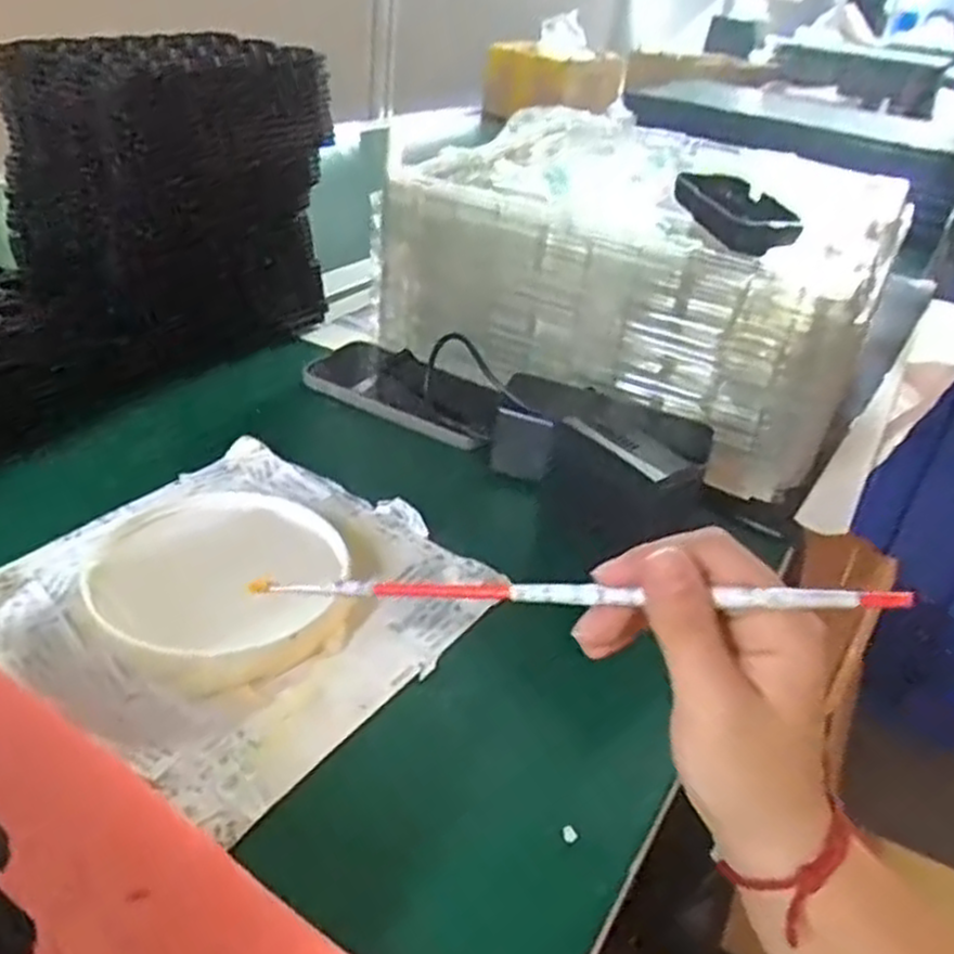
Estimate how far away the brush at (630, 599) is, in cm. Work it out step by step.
Edge pixels: (247, 591), (916, 595)
Real size across the line of sight: about 24.5 cm
Size in pixels = sqrt((916 - 247)^2 + (595 - 591)^2) = 669 px
Focal length: about 830 px
Distance = focal length * real size / size in pixels = 830 * 24.5 / 669 = 30.4 cm
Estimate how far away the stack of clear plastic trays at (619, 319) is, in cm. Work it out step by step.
Edge pixels: (382, 236), (863, 343)
Real size across the line of sight: about 39.9 cm
Size in pixels = sqrt((863 - 382)^2 + (343 - 236)^2) = 493 px
Distance = focal length * real size / size in pixels = 830 * 39.9 / 493 = 67.2 cm
